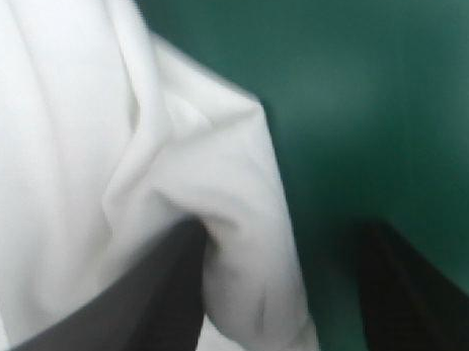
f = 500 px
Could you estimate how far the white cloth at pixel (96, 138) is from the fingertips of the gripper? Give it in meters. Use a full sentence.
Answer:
The straight-line distance between the gripper tips and the white cloth at pixel (96, 138) is 0.05 m.
